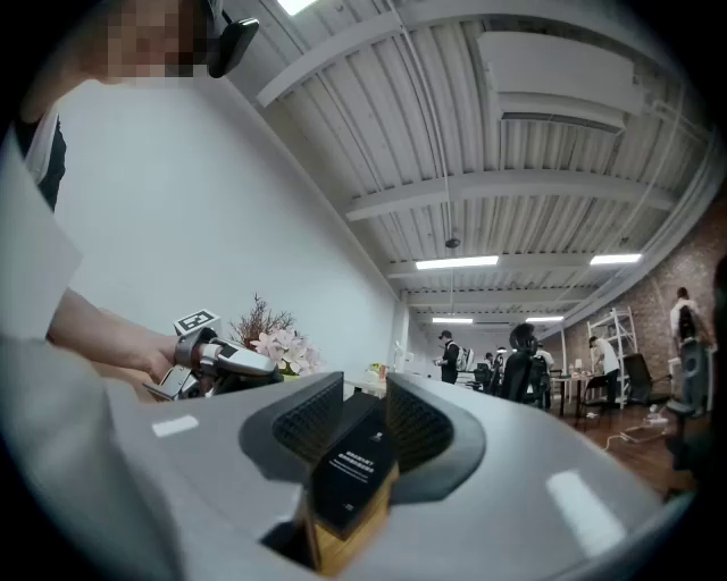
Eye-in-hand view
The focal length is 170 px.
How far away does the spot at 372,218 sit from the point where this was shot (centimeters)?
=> approx. 262 cm
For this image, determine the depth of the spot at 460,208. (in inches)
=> approx. 82 in
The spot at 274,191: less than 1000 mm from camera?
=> no
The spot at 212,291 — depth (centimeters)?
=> approx. 104 cm
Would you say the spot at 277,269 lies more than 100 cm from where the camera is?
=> yes
